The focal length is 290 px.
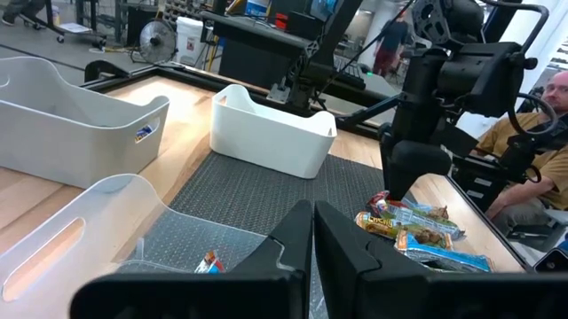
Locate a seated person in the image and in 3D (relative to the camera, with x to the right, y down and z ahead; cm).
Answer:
(553,175), at (126.7, 6.3, 134.9)

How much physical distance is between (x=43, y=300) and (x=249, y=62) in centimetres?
118.7

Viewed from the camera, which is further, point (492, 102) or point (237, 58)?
point (237, 58)

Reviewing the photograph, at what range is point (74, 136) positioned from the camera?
0.940 feet

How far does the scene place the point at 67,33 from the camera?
3400 millimetres

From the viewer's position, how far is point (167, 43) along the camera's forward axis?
3337mm

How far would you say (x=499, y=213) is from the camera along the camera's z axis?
1.472m

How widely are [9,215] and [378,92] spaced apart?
0.993 meters

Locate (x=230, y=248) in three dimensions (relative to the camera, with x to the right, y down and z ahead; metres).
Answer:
(-0.059, 0.091, 0.303)

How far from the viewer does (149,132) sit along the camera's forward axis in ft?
1.266

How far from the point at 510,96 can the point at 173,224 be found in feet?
1.279

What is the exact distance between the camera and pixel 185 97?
0.651 metres

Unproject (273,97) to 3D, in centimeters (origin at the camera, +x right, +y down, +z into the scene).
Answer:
(-3.5, -18.3, 80.2)

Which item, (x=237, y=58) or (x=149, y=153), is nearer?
(x=149, y=153)

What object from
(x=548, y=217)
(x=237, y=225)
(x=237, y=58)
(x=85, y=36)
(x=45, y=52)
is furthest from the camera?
(x=85, y=36)

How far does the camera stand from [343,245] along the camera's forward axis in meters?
0.070

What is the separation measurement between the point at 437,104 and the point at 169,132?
423mm

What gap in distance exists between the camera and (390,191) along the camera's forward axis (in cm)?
40.2
